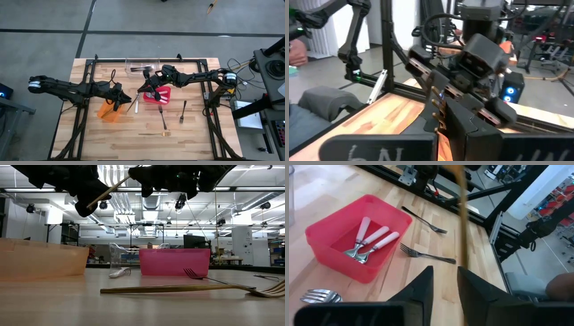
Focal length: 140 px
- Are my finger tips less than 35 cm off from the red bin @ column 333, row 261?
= Yes
